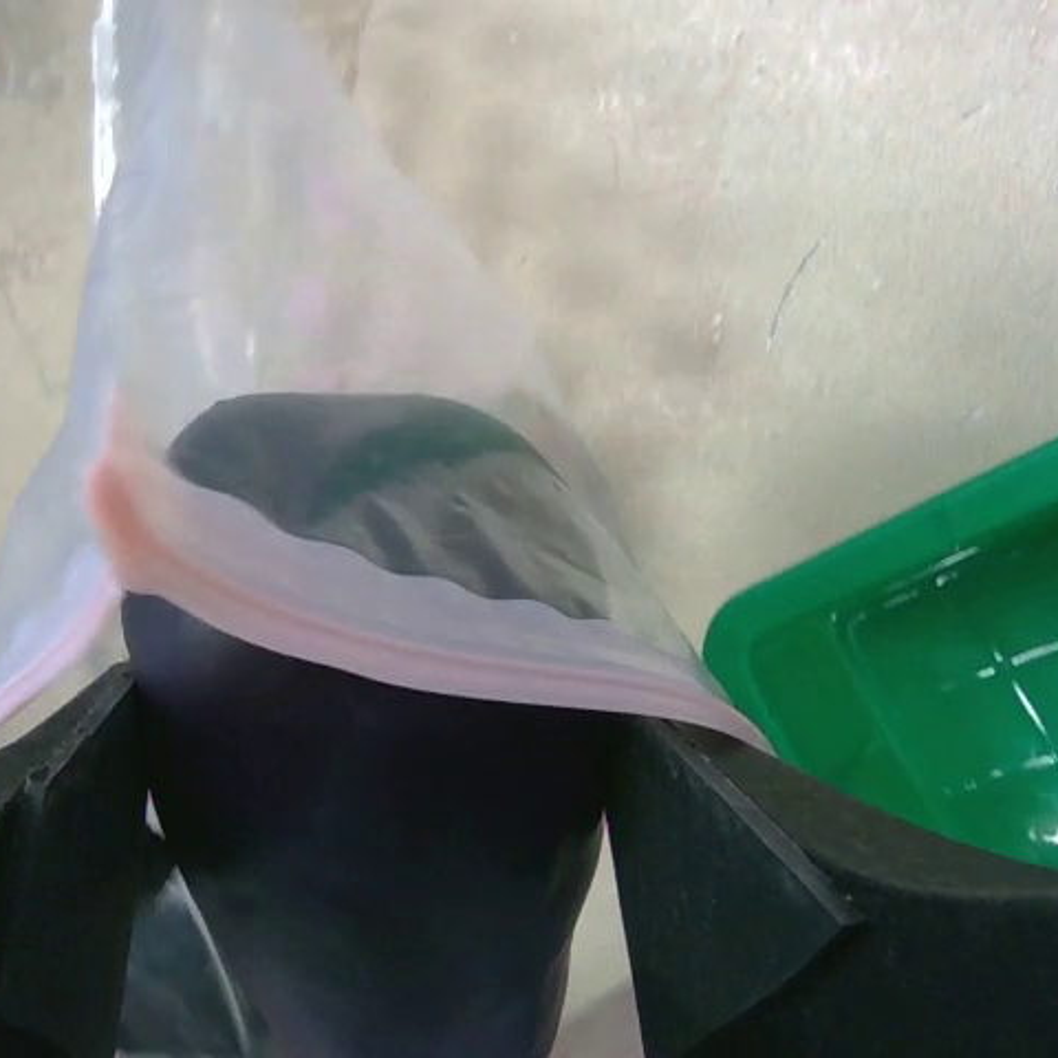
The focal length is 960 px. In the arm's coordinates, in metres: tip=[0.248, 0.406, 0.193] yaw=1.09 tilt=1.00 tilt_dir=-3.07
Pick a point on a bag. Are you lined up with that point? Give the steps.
Bag: pixel (283, 276)
Spot straight below the gripper: (382, 711)
Error right in the image: about -0.181 m
Error up in the image: about 0.128 m
Image right, in the arm's axes = (cos(yaw), sin(yaw)) = (cos(1.09), sin(1.09)) = (0.462, 0.887)
Image up, in the arm's axes = (-sin(yaw), cos(yaw)) = (-0.887, 0.462)
Move = error right * image right + error up * image up = -0.181 * (0.462, 0.887) + 0.128 * (-0.887, 0.462) = (-0.197, -0.101) m
Goal = tip + move = (0.248, 0.406) + (-0.197, -0.101) = (0.051, 0.305) m
Length of the move = sqrt((-0.197)^2 + (-0.101)^2) = 0.221 m
Lined up (within 0.02 m)? 0.221 >= 0.02, so no
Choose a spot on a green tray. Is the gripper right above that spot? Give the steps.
Green tray: pixel (1021, 666)
Spot straight below the gripper: (382, 711)
Error right in the image: about 0.067 m
Error up in the image: about -0.008 m (as if seen from straight overhead; perspective puts the point's pixel above the landing spot)
Image right, in the arm's axes = (cos(yaw), sin(yaw)) = (cos(1.09), sin(1.09)) = (0.462, 0.887)
Image up, in the arm's axes = (-sin(yaw), cos(yaw)) = (-0.887, 0.462)
Move = error right * image right + error up * image up = 0.067 * (0.462, 0.887) + (-0.008) * (-0.887, 0.462) = (0.038, 0.056) m
Goal = tip + move = (0.248, 0.406) + (0.038, 0.056) = (0.286, 0.462) m
Length of the move = sqrt(0.038^2 + 0.056^2) = 0.068 m
Lined up (within 0.02 m)? 0.068 >= 0.02, so no
